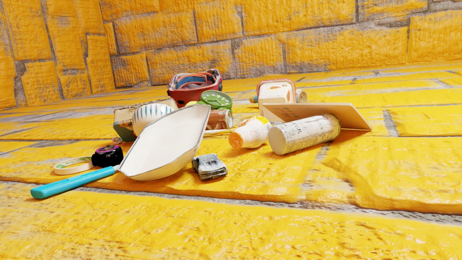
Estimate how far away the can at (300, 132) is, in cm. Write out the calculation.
Edges: (269, 143), (340, 124)
True span ≈ 14.7 cm
Apparent span = √((340 - 269)² + (143 - 124)²) = 73 px
Focal length ≈ 330 px
Distance = focal length · true span / apparent span = 330 · 14.7 / 73 = 66.5 cm
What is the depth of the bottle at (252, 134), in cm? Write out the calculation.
Edges: (228, 136), (267, 136)
True span ≈ 8.2 cm
Apparent span = 267 - 228 = 39 px
Distance = focal length · true span / apparent span = 330 · 8.2 / 39 = 69.4 cm
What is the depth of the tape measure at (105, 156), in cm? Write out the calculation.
Edges: (91, 157), (123, 156)
True span ≈ 6.8 cm
Apparent span = √((123 - 91)² + (157 - 156)²) = 32 px
Distance = focal length · true span / apparent span = 330 · 6.8 / 32 = 70.1 cm
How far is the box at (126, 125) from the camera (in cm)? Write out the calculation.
Edges: (119, 137), (172, 98)
True span ≈ 17.3 cm
Apparent span = √((172 - 119)² + (137 - 98)²) = 66 px
Distance = focal length · true span / apparent span = 330 · 17.3 / 66 = 86.5 cm
